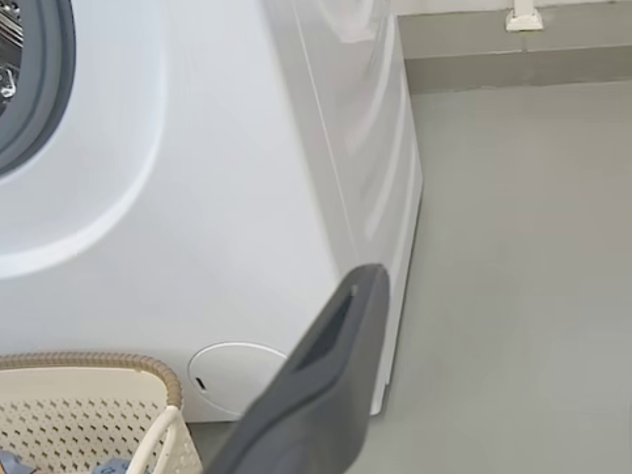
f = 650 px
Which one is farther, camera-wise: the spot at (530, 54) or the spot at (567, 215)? spot at (530, 54)
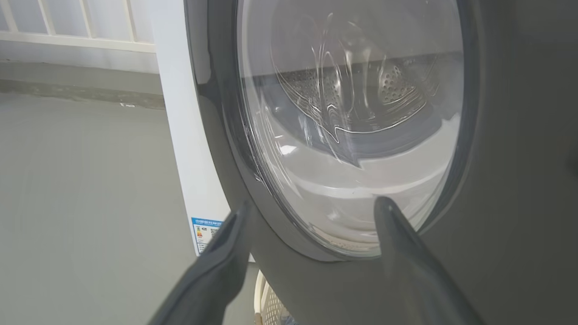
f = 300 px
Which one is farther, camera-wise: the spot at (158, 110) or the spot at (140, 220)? spot at (158, 110)
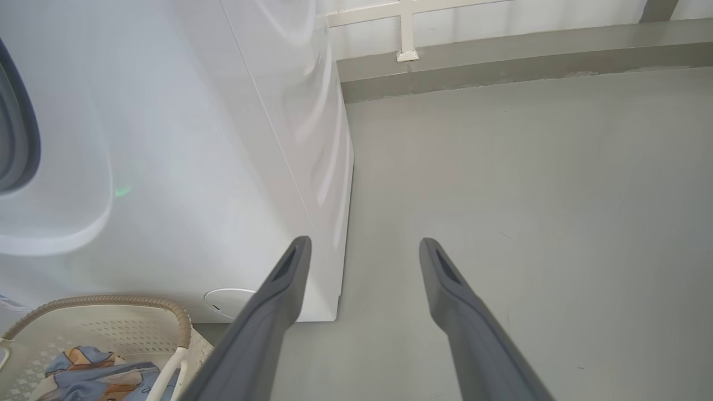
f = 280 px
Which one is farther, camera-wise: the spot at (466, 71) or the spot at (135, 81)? spot at (466, 71)
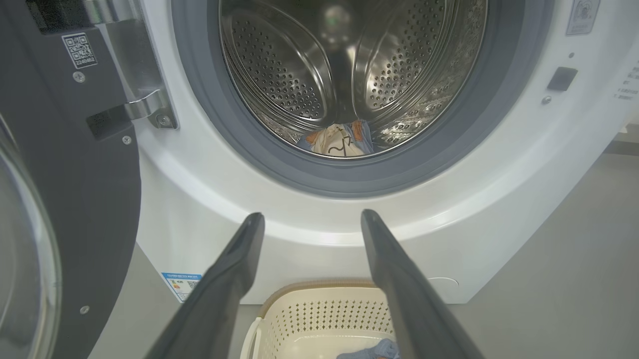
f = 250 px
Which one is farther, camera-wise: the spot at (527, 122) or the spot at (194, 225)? spot at (194, 225)
